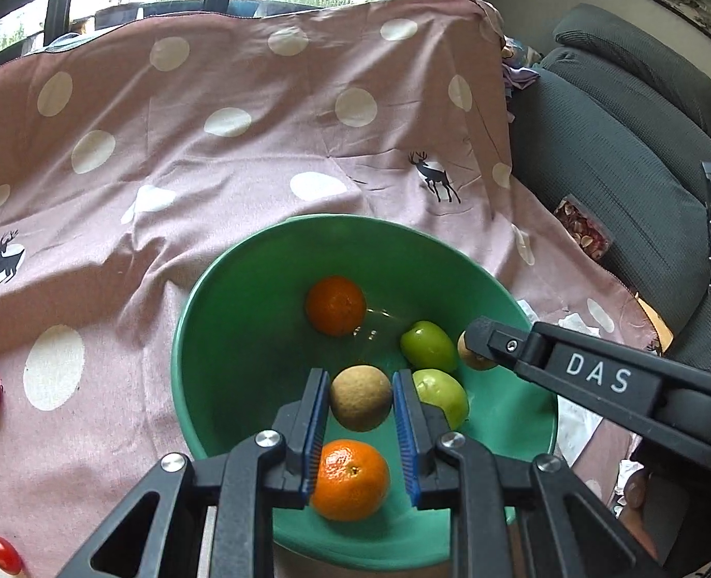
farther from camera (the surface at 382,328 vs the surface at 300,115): the surface at 300,115
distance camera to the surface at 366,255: 8.8 inches
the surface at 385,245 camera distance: 8.7 inches
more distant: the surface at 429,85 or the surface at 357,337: the surface at 429,85
